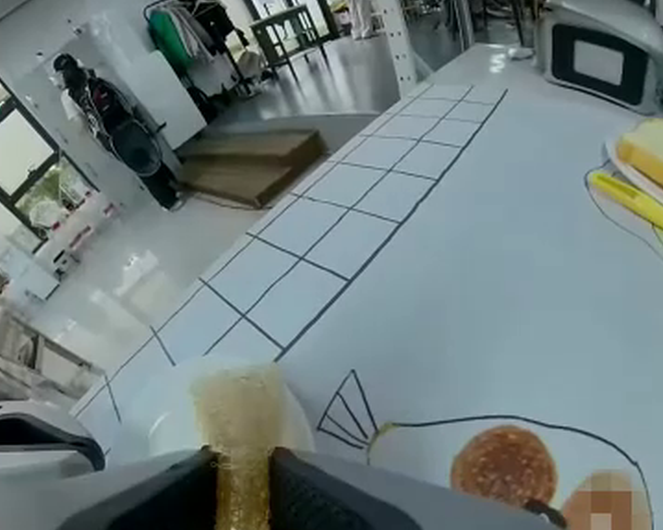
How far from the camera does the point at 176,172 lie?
260.3cm

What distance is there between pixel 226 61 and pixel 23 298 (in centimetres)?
377.7

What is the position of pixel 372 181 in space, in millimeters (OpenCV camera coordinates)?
(41, -81, 283)

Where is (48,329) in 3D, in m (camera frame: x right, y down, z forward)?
(-2.530, 0.505, 1.645)

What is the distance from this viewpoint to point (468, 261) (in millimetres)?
192

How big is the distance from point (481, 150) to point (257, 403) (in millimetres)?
309

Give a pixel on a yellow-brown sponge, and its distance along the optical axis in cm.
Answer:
[239,392], 9.0 cm

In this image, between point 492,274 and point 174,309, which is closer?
point 492,274

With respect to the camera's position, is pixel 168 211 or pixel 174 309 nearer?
pixel 174 309

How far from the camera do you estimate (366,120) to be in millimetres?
1661

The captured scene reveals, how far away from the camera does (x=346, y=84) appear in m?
2.291

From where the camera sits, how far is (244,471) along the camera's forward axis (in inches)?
3.00

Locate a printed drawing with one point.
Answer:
(505,471)

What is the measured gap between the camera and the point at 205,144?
259.4cm

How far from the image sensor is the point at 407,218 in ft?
0.769

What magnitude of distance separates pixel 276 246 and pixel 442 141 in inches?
8.48

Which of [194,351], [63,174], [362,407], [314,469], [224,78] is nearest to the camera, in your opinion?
[314,469]

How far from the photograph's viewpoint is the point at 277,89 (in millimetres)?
2904

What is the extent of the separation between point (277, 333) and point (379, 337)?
2.67 inches
